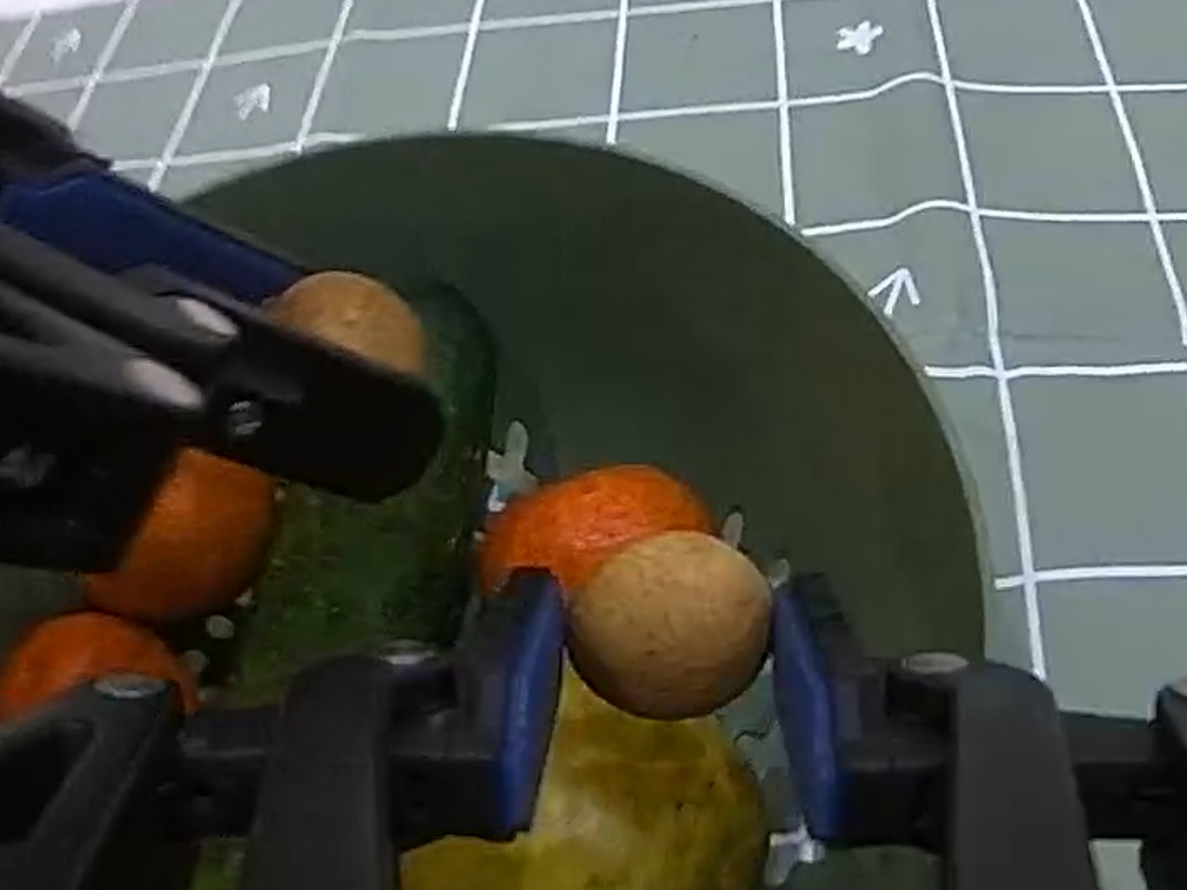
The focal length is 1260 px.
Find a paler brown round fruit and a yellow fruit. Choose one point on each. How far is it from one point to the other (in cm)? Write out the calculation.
Paler brown round fruit: pixel (671, 619), depth ≈ 14.0 cm
Yellow fruit: pixel (590, 825), depth ≈ 17.3 cm
Offset in the image plane ≈ 4.2 cm
Depth offset = 17.3 - 14.0 = 3.3 cm
Straight-line distance = √(offset in the image plane² + depth offset²) = √(4.2² + 3.3²) = 5.3 cm
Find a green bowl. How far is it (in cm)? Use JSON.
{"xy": [691, 248], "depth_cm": 22.7}
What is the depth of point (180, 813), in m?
0.083
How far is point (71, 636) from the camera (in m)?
0.209
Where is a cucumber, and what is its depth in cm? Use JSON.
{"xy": [364, 543], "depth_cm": 22.1}
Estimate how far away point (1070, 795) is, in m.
0.075
